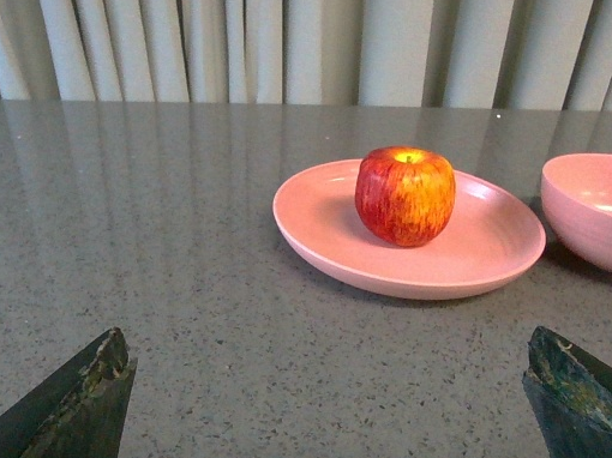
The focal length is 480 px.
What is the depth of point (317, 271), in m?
0.330
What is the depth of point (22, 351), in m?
0.258
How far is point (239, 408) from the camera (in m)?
0.228
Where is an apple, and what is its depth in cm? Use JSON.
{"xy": [406, 194], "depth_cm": 31.7}
